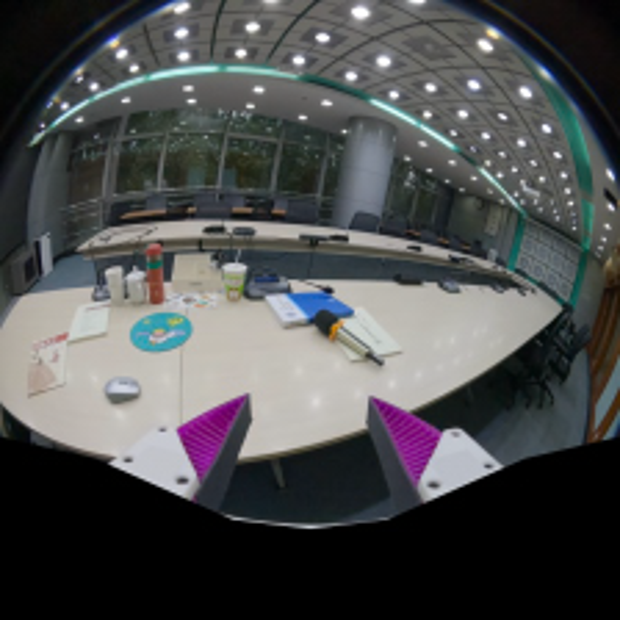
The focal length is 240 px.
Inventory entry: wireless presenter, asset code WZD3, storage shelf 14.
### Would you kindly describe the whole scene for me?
A two-jawed gripper with purple ridged inner surfaces reaches toward a pale curved table in a large meeting room. On the table are a computer mouse, a round mat, a microphone, papers, and some cups and bottles. Behind it are more tables, dark chairs, tall windows and a ceiling dotted with lights.

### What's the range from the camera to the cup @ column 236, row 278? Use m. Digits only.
0.86

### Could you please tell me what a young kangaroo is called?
A young kangaroo is called a joey.

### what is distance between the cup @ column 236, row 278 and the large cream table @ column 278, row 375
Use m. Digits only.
0.42

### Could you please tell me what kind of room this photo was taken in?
A conference or meeting room

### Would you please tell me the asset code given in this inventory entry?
Asset code WZD3

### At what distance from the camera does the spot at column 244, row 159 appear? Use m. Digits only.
4.57

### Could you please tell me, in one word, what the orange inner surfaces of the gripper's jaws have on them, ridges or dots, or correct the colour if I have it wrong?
Purple

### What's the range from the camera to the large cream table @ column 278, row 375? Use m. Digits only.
0.61

